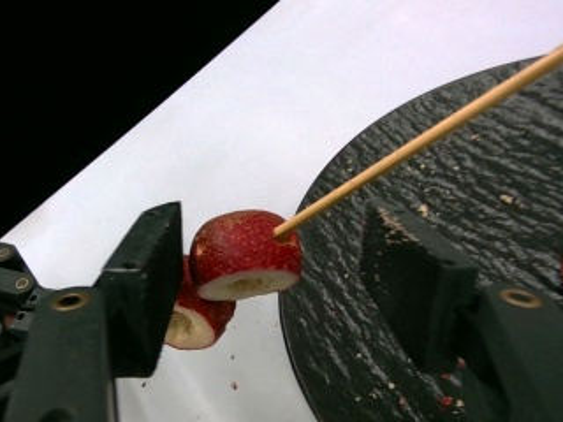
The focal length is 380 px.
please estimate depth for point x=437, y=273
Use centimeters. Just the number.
7.2
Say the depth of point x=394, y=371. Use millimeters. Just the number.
142
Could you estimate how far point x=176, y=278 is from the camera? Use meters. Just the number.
0.092
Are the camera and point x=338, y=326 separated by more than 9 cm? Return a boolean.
True
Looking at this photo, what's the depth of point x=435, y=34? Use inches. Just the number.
11.5
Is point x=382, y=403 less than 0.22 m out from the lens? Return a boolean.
True
